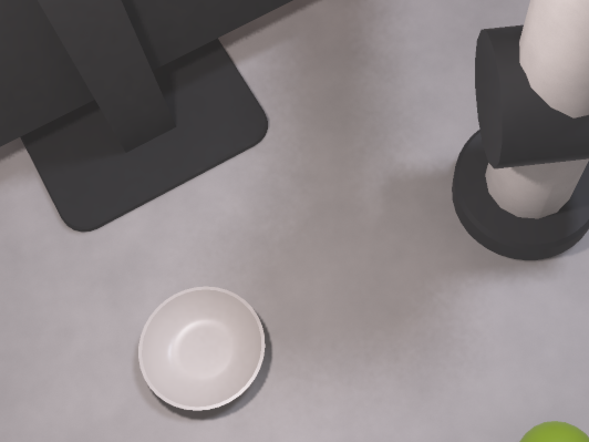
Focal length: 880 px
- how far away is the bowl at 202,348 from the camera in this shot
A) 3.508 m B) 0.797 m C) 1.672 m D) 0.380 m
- B)
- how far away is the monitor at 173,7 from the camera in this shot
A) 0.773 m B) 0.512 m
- A)
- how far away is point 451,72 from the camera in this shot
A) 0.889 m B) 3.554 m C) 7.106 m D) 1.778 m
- A)
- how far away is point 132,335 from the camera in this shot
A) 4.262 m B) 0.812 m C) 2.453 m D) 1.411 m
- B)
